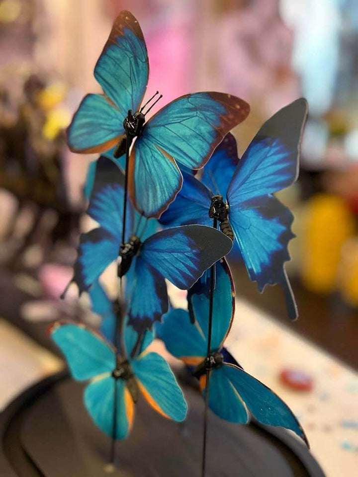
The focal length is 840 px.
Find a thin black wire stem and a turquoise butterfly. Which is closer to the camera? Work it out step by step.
Thin black wire stem: at (119, 311), depth ≈ 44.4 cm
Turquoise butterfly: at (154, 135), depth ≈ 38.9 cm
Depths: 38.9 < 44.4
Closer to the camera: turquoise butterfly
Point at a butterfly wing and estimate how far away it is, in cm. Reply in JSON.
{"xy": [260, 203], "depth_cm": 38.6}
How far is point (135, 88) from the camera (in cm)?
39.1
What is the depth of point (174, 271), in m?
0.38
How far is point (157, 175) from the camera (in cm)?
38.7
